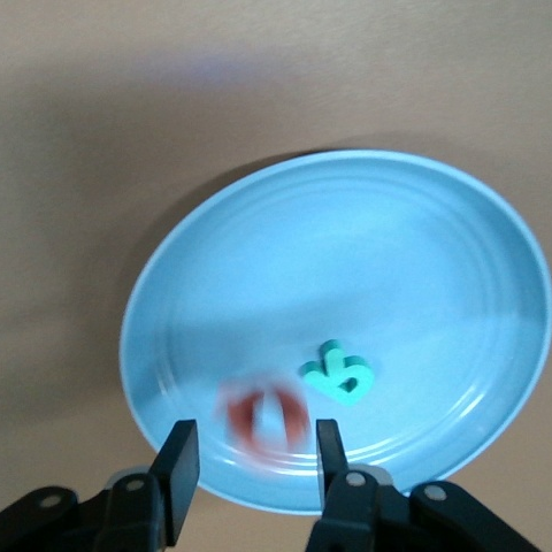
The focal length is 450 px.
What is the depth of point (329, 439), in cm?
14.1
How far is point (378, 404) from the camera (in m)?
0.24
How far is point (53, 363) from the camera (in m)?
0.22
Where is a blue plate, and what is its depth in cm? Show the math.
Position in the image: (386, 253)
Endpoints: (122, 379), (549, 277)
Size in the image = √((549 − 122)² + (379 − 277)²) = 439 px
Real size ≈ 19.3 cm
Depth = focal length × real size / size in the image = 450 × 19.3 / 439 = 19.8 cm
